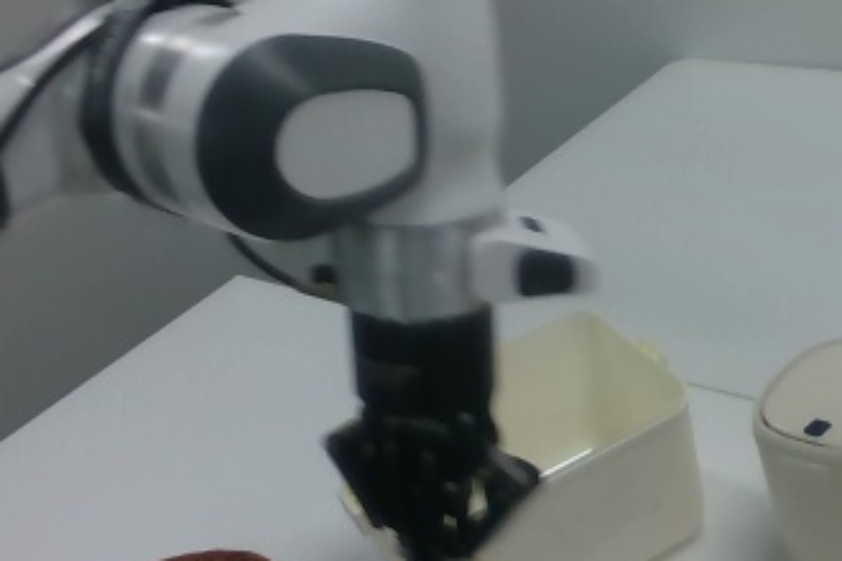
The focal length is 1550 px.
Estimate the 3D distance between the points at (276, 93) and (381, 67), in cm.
5.3
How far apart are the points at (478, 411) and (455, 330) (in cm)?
4.8
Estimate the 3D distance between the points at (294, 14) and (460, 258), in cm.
14.2
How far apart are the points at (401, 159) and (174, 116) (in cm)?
9.9
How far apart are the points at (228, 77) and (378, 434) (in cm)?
24.3
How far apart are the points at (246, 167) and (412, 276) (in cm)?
11.8
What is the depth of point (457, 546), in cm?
81.2
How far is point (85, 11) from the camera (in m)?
0.72
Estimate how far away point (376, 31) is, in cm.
68.3
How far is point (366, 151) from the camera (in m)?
0.67
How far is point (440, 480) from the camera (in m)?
0.80
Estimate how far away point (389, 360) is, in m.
0.76
